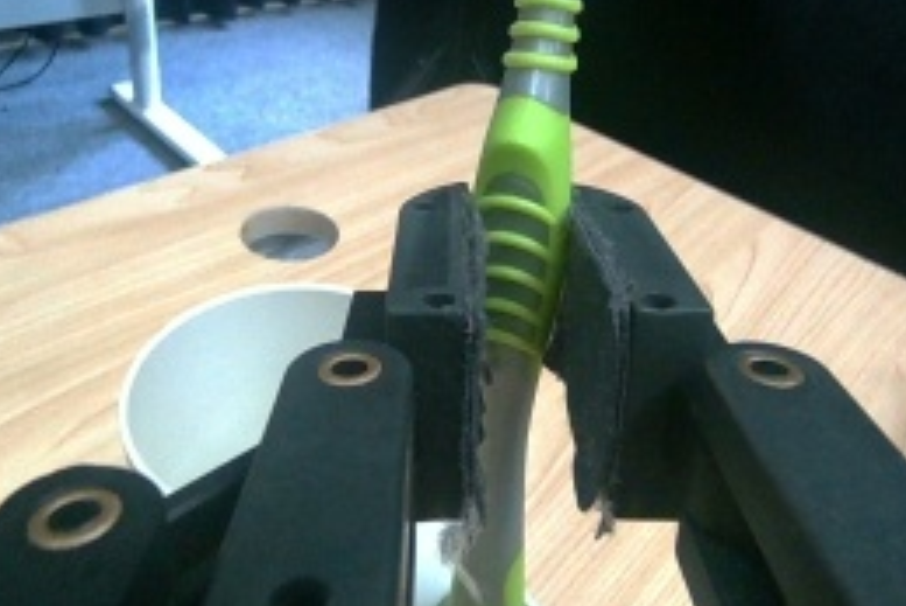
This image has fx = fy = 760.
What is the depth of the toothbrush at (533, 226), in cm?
9.9
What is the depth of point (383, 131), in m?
0.503
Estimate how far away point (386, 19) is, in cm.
145.4
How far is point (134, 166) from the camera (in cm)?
157.8
